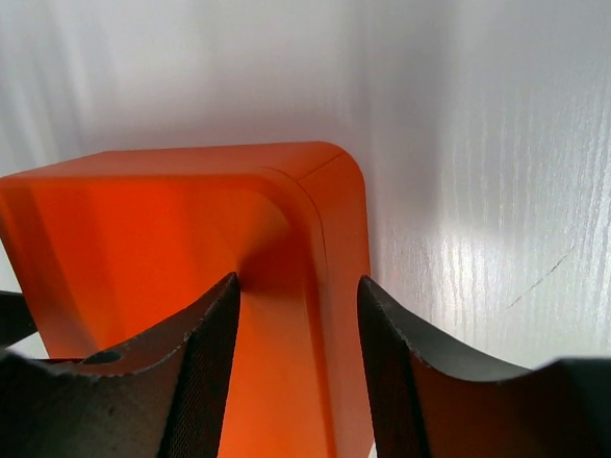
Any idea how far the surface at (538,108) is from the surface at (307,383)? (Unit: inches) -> approx. 5.1 inches
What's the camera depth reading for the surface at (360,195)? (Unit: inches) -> approx. 6.9 inches
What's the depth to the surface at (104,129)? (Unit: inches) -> approx. 9.3 inches
